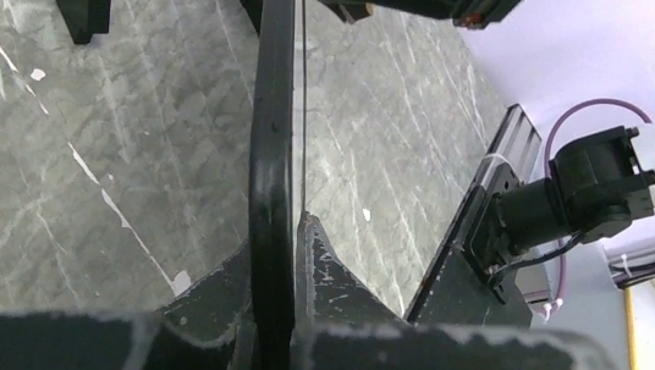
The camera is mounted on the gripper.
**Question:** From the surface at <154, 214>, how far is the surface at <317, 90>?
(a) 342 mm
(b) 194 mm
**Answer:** (b)

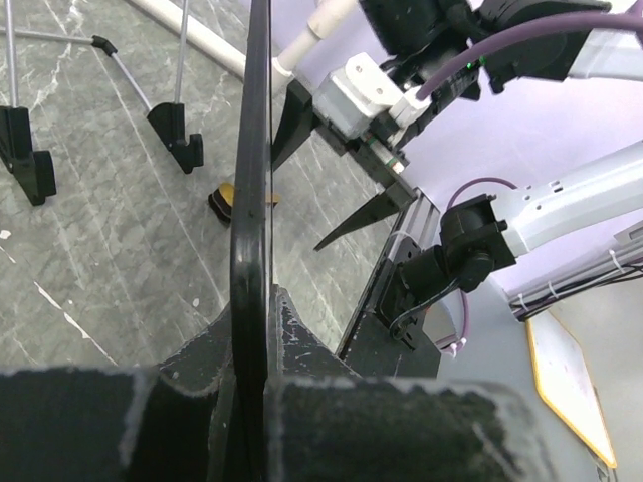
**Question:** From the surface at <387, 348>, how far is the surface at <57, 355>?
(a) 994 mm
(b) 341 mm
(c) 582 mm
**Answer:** (b)

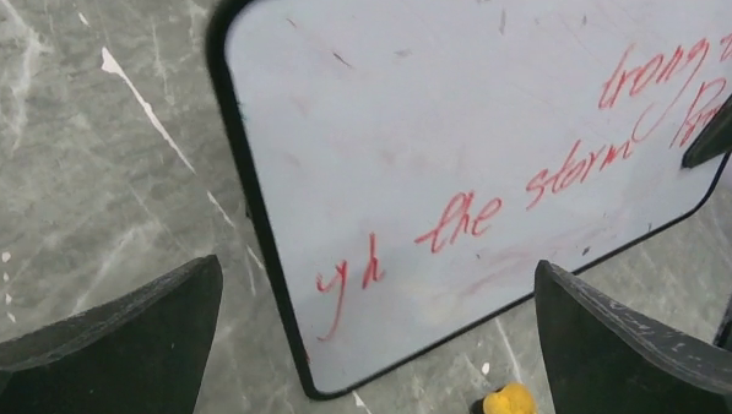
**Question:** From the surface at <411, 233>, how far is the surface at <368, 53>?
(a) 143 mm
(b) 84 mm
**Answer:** (b)

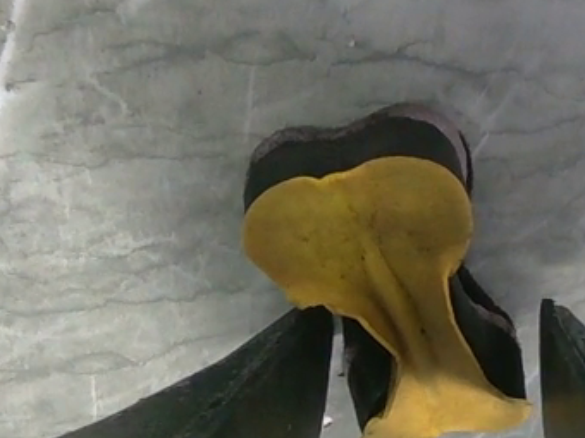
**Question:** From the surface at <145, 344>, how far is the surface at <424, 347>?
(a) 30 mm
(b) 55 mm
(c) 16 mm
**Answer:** (b)

